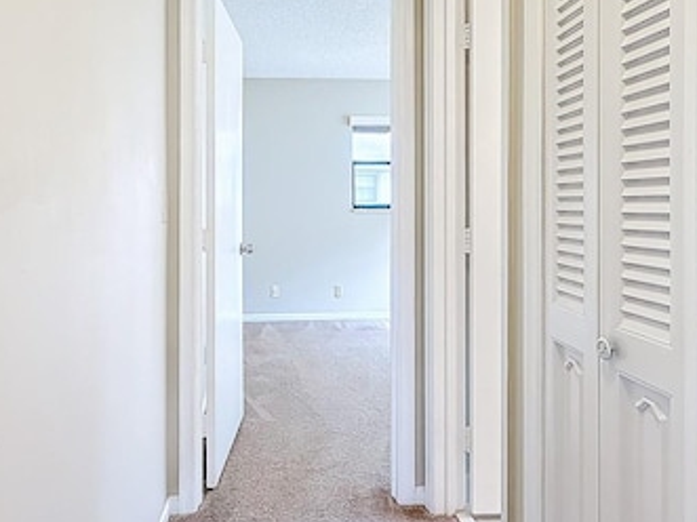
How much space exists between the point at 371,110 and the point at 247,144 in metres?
1.30

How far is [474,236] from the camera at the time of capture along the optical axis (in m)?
2.41

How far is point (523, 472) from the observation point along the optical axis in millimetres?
1611

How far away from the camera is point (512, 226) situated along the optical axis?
1.61 meters

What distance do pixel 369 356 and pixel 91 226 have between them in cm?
373

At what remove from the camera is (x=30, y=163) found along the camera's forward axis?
1014 millimetres

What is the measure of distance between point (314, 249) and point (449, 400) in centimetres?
410

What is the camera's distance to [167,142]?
2336mm

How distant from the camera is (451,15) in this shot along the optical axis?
2.30m

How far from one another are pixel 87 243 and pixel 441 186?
4.49 feet

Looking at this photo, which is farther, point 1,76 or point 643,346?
point 643,346

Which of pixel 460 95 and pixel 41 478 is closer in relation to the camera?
pixel 41 478

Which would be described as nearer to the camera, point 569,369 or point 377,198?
point 569,369

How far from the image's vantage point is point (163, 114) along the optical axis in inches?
89.2

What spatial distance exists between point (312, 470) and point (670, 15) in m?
2.39

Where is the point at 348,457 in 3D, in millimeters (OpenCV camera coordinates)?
(-11, 883, 3039)

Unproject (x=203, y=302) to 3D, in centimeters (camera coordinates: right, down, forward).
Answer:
(-58, 15, 251)

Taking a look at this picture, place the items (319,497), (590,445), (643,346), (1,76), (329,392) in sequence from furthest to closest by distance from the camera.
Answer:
(329,392) > (319,497) > (590,445) > (643,346) > (1,76)

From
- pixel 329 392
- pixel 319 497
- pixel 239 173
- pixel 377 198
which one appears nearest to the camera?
pixel 319 497

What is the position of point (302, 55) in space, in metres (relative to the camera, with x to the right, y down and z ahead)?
(-0.39, -1.72, 5.20)

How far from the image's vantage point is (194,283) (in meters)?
2.43

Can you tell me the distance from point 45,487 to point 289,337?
4407 mm

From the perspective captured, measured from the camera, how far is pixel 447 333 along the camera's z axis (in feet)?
7.97
